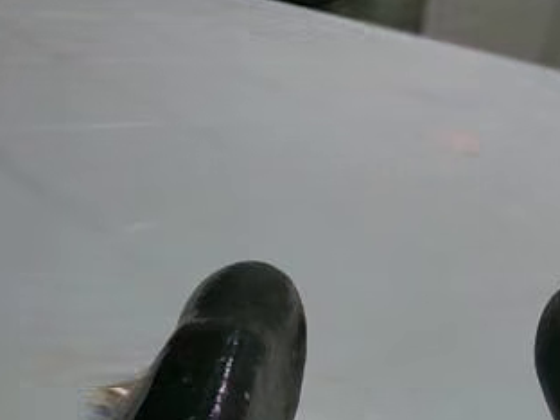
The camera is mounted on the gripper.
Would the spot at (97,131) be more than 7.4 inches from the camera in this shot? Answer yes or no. yes
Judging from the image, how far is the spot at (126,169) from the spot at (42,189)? Roughly 1.8 inches.
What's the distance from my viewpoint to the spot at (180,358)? Looks like 2.9 inches.
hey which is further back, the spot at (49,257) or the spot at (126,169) The spot at (126,169) is more distant.
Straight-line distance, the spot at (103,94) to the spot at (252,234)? 7.1 inches
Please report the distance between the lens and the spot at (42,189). The spot at (42,189) sits about 12.9 inches away.
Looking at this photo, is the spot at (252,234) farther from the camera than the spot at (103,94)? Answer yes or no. no
